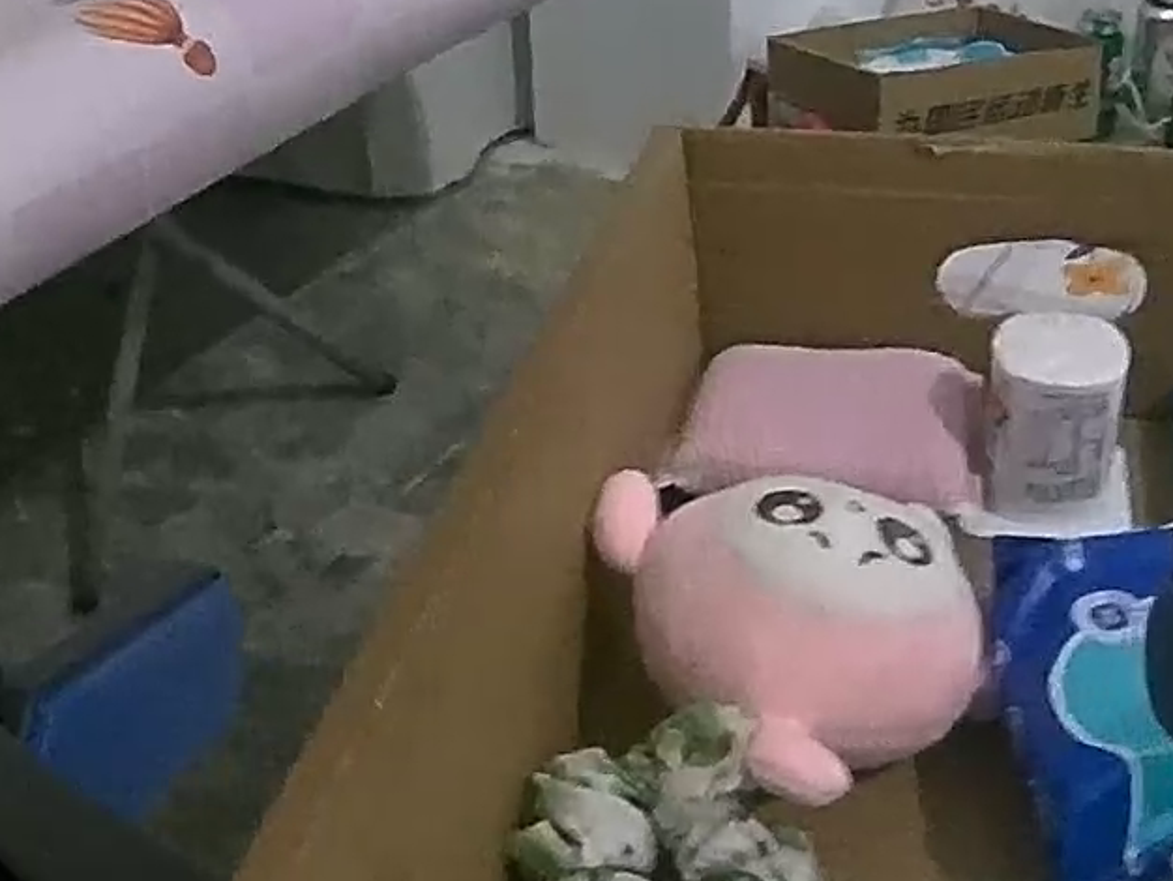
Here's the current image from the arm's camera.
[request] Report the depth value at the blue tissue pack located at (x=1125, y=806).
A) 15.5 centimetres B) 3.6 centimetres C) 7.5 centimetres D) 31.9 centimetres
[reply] D
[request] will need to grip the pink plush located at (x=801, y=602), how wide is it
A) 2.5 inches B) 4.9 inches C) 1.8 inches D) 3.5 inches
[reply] D
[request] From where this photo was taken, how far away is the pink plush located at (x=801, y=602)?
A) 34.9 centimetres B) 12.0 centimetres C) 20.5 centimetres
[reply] A
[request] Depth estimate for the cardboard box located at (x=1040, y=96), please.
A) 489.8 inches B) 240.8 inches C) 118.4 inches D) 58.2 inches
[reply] D
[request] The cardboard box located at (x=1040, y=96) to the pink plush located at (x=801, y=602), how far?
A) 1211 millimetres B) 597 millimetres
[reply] A
